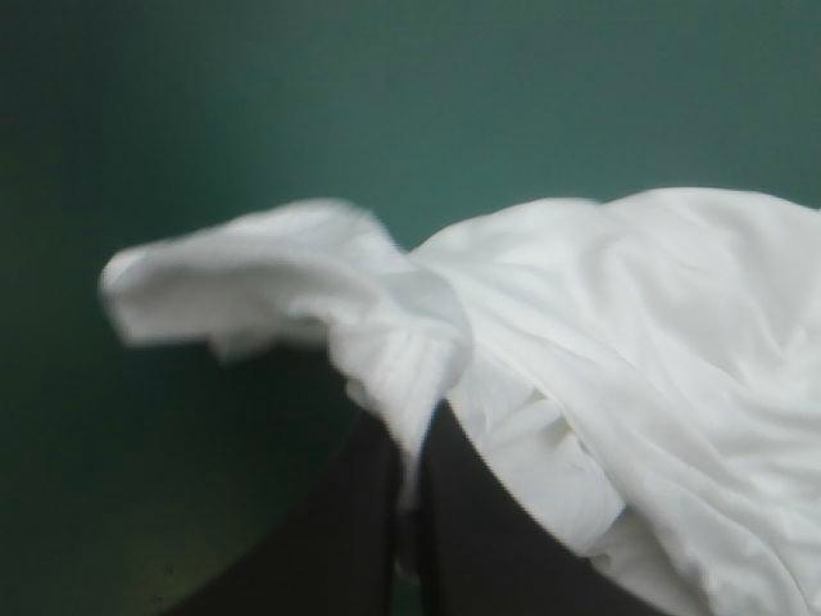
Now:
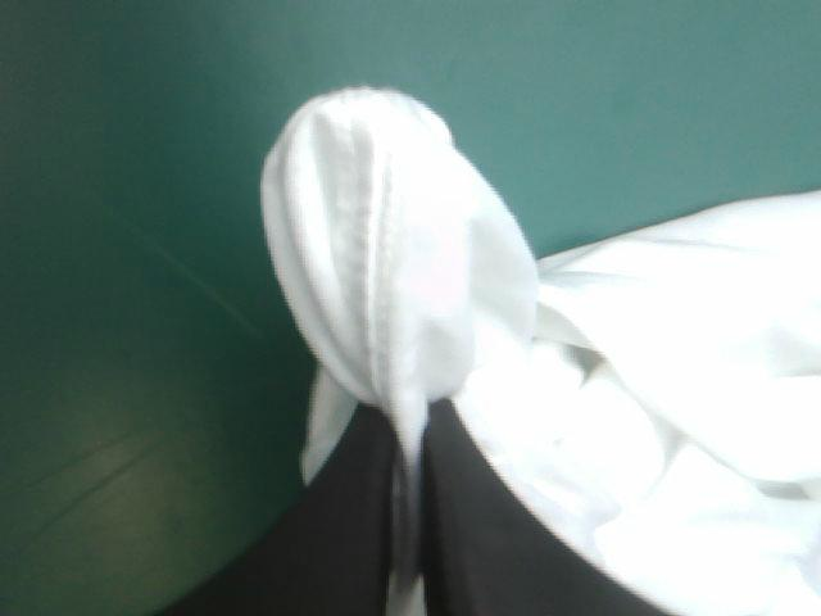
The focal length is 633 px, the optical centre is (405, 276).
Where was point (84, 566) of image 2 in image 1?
[79, 467]
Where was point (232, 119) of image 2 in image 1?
[143, 134]
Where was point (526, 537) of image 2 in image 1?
on the gripper
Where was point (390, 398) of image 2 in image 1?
moved
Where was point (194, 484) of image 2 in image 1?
[151, 392]
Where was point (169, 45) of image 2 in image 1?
[97, 96]
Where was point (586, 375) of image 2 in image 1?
[408, 257]
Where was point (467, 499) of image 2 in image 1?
on the gripper
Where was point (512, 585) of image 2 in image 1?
on the gripper
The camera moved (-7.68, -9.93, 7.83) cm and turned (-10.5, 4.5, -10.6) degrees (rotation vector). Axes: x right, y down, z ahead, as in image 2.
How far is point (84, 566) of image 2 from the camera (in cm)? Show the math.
In image 1: (79, 467)
Lens distortion: small
Without the rotation = (79, 467) rotated by (10.5, -4.5, 10.6) degrees = (4, 284)
Parallax in y = 284 - 566 = -282 px
Pixels from centre = 284 - 276 = 8 px
Depth = (focal length * move down - pixels from centre * move ahead) / parallax = (633 * (-9.93) - 8 * 7.83) / (-282) = (-6285.69 - 62.64) / (-282) = -6348.33 / (-282) = 22.5 cm
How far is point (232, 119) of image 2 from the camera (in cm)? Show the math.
In image 1: (143, 134)
Lens distortion: small
Without the rotation = (143, 134) rotated by (10.5, -4.5, 10.6) degrees = (108, -59)
Parallax in y = -59 - 119 = -178 px
Pixels from centre = -59 - 276 = -335 px
Depth = (focal length * move down - pixels from centre * move ahead) / parallax = (633 * (-9.93) - (-335) * 7.83) / (-178) = (-6285.69 - (-2623.05)) / (-178) = -3662.64 / (-178) = 20.6 cm
